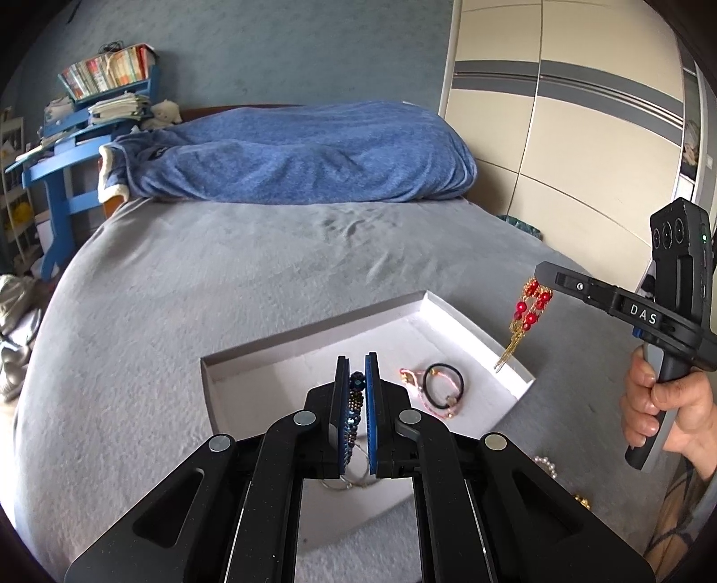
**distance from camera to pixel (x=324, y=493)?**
17.2 cm.

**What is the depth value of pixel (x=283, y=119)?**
89.1 cm.

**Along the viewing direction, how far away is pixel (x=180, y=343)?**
27.5 cm.

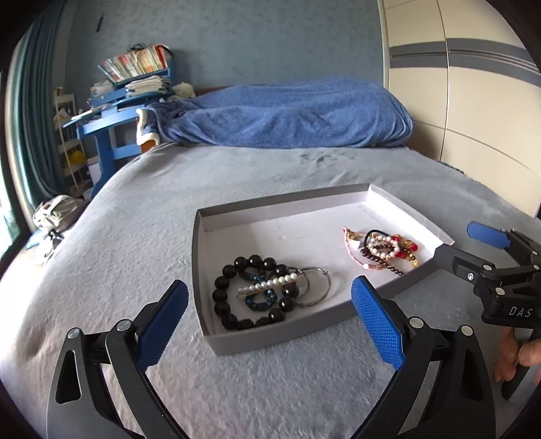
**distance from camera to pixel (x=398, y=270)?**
19.6 cm.

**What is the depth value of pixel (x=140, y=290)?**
18.7 cm.

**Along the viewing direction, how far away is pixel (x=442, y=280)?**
18.1 cm.

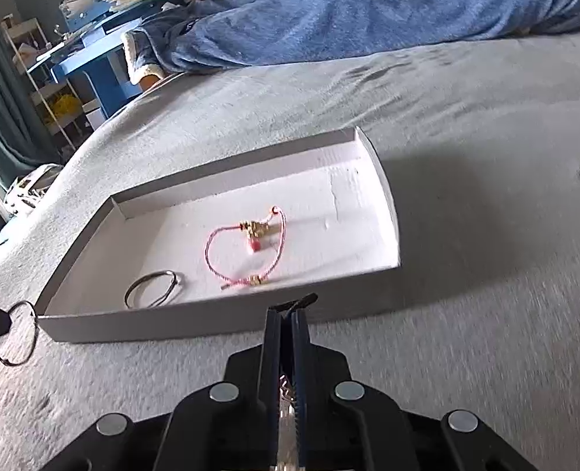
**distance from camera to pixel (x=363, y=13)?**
76.1 cm.

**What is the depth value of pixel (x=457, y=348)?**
17.2 cm.

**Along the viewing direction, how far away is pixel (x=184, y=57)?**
92.5 cm.

